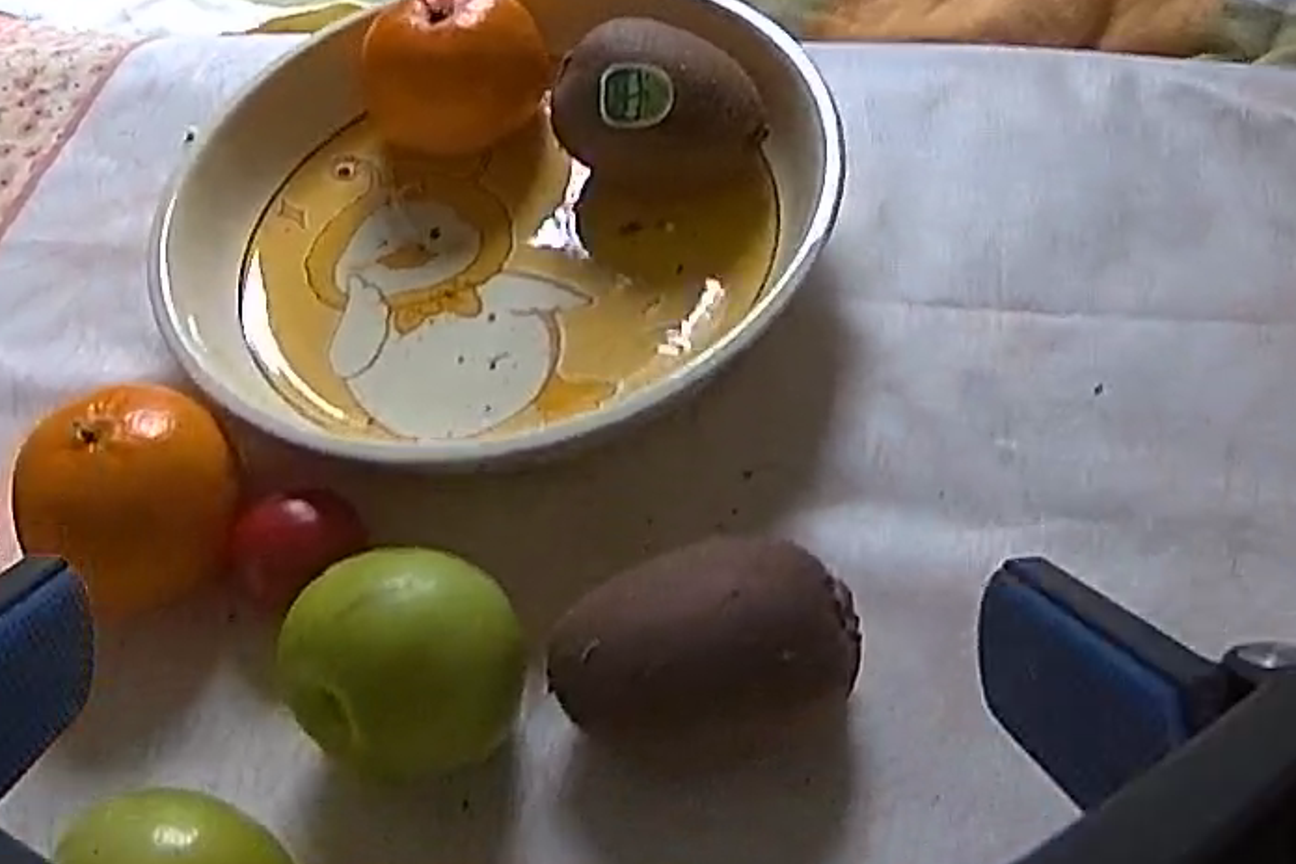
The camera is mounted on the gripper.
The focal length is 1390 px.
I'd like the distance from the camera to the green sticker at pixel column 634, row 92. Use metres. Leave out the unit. 0.384
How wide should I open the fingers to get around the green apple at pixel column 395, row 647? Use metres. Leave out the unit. 0.053
